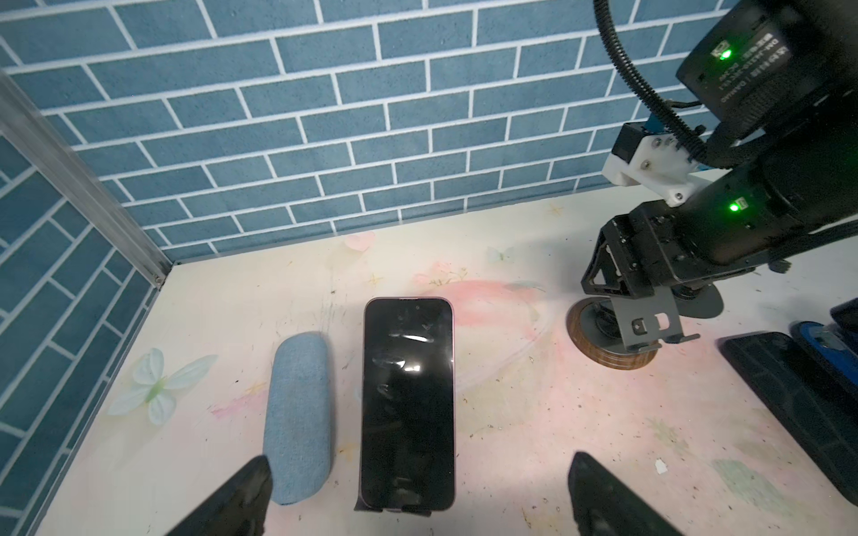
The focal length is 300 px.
What's the forward offset of the dark-cased phone from the fingertips along the tool axis?
3.9in
Does the ray from the fingers go within 2in of the dark-cased phone? Yes or no?
no
